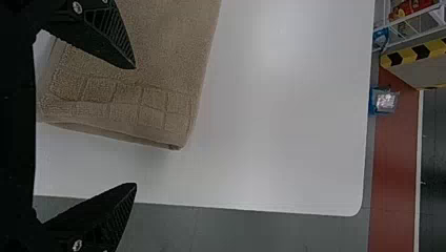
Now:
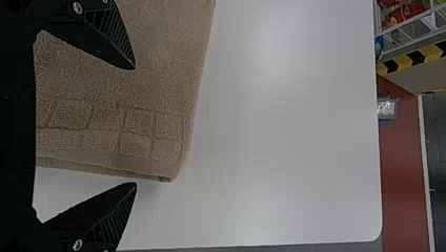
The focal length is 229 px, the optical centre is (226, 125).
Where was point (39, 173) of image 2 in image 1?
[72, 136]
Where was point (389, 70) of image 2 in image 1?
[393, 63]
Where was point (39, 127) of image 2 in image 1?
[74, 98]
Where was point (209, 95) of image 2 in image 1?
[214, 78]
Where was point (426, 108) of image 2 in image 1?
[427, 103]
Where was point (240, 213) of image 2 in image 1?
[236, 182]
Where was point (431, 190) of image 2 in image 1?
[422, 183]
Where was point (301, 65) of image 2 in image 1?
[299, 55]
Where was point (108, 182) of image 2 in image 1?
[129, 148]
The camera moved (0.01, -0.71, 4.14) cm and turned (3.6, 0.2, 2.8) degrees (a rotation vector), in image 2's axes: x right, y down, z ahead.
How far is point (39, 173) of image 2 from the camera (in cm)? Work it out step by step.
In image 1: (72, 136)
Lens distortion: small
Without the rotation = (72, 136) rotated by (-3.6, -0.2, -2.8) degrees = (71, 158)
Parallax in x = 71 - 39 = 32 px
Pixels from centre = 71 - 226 = -155 px
Depth = (focal length · move right - pixels from centre · move ahead) / parallax = (229 · 0.01 - (-155) · 4.14) / 32 = (2.29 - (-641.7)) / 32 = 643.99 / 32 = 20.1 cm
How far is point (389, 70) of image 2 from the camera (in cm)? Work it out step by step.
In image 1: (393, 63)
Lens distortion: small
Without the rotation = (393, 63) rotated by (-3.6, -0.2, -2.8) degrees = (386, 70)
Parallax in x = 386 - 389 = -3 px, too small to triangulate
Depth ≈ 208.3 cm
